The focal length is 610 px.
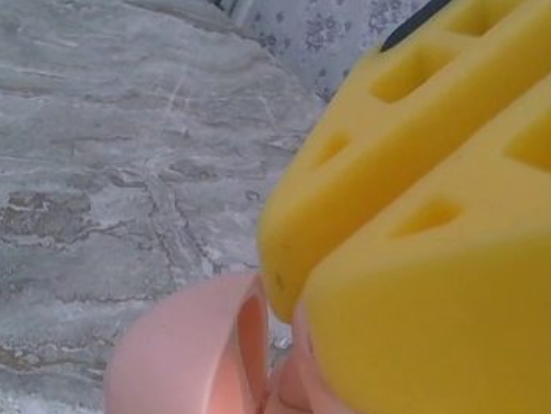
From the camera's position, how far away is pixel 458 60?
0.072m

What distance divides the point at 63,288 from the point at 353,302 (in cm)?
31.9

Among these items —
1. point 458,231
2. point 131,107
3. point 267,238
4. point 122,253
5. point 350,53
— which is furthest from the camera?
point 350,53

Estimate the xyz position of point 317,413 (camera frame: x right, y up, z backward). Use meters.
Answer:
(0.005, -0.026, -0.074)

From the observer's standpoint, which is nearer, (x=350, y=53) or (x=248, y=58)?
(x=248, y=58)

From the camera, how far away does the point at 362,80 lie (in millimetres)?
83

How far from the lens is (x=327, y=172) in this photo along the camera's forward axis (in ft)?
0.228

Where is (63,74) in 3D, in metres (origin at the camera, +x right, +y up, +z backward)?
(-0.165, 0.102, -0.501)

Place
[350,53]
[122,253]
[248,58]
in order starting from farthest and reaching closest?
1. [350,53]
2. [248,58]
3. [122,253]

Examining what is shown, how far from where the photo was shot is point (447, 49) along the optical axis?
0.076 meters

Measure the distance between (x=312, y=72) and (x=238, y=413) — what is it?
2.465 feet

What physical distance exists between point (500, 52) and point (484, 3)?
0.015 m

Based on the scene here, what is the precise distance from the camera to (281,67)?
0.720 m

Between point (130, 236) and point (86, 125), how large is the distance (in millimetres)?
112

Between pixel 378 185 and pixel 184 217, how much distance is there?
0.378 meters

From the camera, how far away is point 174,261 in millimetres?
401

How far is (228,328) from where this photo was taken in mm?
71

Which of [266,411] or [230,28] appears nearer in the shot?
[266,411]

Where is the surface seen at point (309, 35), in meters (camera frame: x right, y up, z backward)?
(0.044, 0.212, -0.790)

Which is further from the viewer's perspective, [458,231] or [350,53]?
[350,53]

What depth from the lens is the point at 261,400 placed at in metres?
0.086

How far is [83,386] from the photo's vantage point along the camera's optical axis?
30.4 centimetres
